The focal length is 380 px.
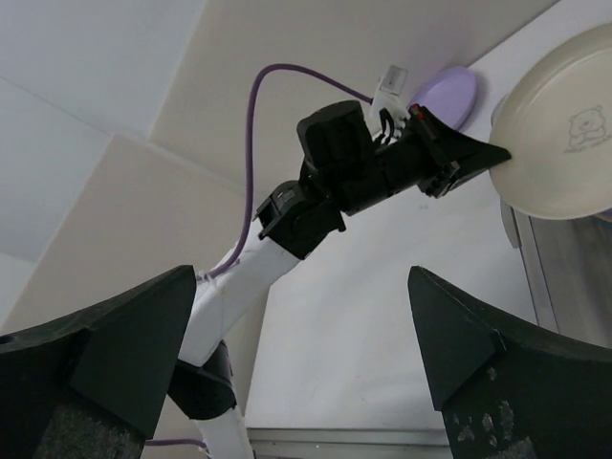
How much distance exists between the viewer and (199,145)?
1.120 metres

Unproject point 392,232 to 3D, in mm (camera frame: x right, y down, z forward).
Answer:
(158, 12, 763)

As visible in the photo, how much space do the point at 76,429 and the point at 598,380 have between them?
0.311ft

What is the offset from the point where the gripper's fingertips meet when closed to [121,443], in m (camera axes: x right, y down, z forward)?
(-0.044, 0.037, -0.054)

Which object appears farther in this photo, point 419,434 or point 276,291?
point 276,291

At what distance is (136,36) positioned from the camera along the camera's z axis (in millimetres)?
866

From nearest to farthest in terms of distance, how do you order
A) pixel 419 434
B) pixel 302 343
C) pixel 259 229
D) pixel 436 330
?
pixel 436 330
pixel 259 229
pixel 419 434
pixel 302 343

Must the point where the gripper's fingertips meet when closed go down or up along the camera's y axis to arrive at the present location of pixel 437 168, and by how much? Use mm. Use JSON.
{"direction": "up", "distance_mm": 83}

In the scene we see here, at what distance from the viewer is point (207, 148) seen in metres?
1.129

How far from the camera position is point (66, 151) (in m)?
1.087

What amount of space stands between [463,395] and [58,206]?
134.1cm

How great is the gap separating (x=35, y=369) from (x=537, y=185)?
0.451 m

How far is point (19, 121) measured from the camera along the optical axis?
3.356 ft

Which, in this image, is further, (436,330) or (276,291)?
(276,291)

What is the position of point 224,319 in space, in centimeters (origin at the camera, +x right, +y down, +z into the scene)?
(-10.1, 10.5, 42.1)

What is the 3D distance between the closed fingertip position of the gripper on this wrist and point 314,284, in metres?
0.771

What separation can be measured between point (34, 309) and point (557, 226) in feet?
3.198

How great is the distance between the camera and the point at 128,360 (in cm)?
9.8

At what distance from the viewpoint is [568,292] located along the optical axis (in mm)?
428

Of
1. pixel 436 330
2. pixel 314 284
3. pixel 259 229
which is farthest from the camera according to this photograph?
pixel 314 284

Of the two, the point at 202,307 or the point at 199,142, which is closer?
the point at 202,307

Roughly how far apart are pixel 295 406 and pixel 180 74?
81.3cm

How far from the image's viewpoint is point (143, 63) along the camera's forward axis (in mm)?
920

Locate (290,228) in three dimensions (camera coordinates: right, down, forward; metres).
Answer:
(-0.025, 0.001, 0.392)

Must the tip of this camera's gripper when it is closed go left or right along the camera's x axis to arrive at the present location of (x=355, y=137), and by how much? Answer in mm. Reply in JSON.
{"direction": "right", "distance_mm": 47}

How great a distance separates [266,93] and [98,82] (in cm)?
45.2

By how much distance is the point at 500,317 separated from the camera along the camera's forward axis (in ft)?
0.303
